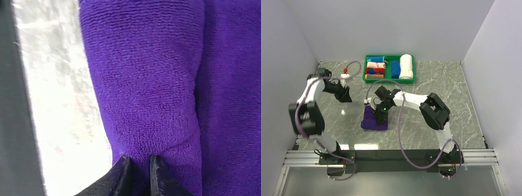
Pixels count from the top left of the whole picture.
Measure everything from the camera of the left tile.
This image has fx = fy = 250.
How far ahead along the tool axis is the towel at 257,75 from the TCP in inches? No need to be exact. 1
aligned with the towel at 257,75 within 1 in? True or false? False
